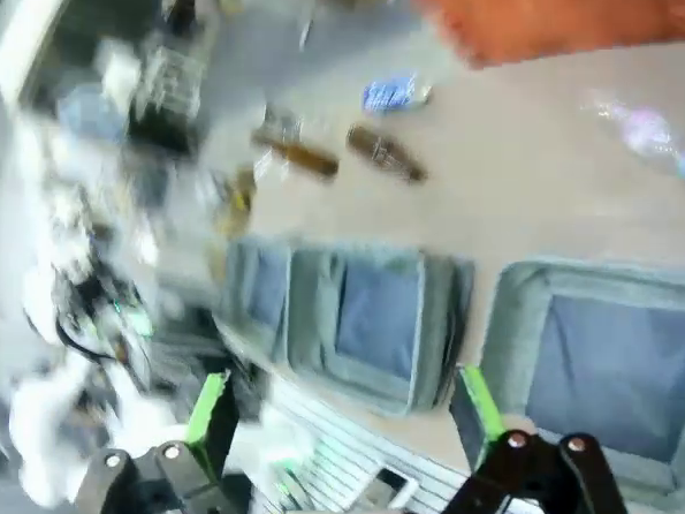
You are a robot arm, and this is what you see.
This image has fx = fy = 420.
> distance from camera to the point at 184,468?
0.088 m.
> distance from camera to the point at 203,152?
4.334 m.
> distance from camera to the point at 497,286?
0.434 m.
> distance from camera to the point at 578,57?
0.470 m.
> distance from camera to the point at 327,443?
0.912 m.
